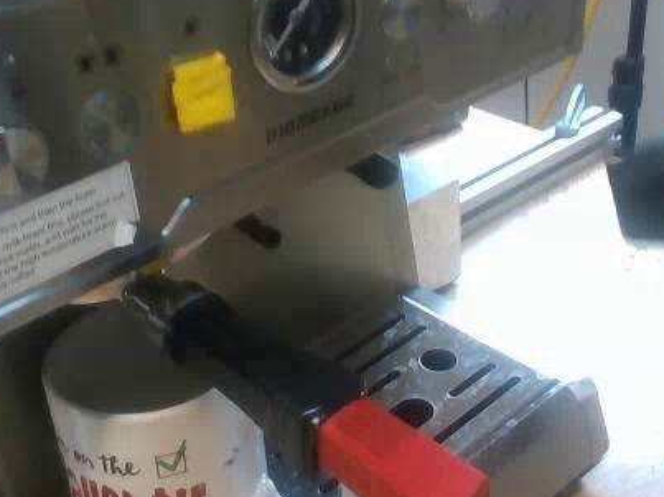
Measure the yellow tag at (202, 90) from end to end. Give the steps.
Physical size ≈ 2.2 cm
Edge pixels: (196, 58), (210, 129)
Size in the image = √((210 − 196)² + (129 − 58)²) = 72 px
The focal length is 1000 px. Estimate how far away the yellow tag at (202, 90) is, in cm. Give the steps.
Distance from the camera = focal length × physical size ÷ size in the image = 1000 × 2.2 ÷ 72 = 30.6 cm
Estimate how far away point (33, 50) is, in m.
0.256
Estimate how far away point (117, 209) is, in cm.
28.9
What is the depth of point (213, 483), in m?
0.377
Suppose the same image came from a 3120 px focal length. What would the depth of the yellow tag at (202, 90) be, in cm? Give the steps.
Distance from the camera = focal length × physical size ÷ size in the image = 3120 × 2.2 ÷ 72 = 95.3 cm
